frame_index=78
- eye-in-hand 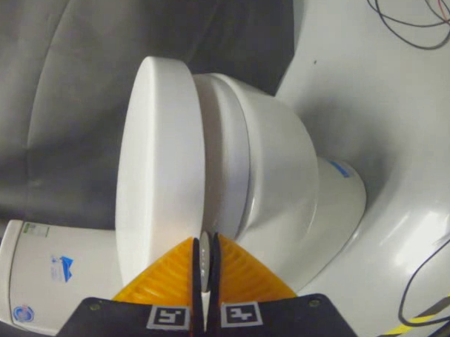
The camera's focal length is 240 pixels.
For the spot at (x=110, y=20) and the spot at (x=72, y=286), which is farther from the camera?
the spot at (x=110, y=20)
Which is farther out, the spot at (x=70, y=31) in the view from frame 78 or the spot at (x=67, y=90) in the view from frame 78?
the spot at (x=67, y=90) in the view from frame 78
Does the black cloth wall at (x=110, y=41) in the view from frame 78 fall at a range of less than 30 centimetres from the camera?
no
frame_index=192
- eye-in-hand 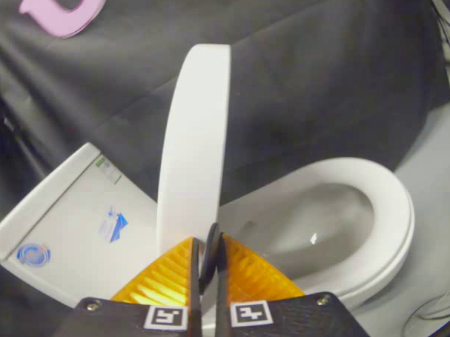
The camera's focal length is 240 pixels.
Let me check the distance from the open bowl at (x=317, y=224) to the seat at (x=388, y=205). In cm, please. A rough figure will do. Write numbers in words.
seventeen centimetres
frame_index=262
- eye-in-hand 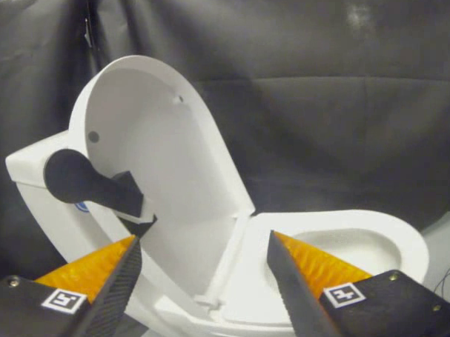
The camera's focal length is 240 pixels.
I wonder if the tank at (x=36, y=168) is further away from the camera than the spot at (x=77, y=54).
no
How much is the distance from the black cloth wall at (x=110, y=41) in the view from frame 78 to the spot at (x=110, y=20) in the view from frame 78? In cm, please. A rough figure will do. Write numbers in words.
seven centimetres
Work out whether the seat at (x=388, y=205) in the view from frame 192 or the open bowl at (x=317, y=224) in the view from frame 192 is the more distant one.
the open bowl
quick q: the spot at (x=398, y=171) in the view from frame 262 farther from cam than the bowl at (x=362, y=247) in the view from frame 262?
yes
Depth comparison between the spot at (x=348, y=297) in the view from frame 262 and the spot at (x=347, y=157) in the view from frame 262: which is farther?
the spot at (x=347, y=157) in the view from frame 262
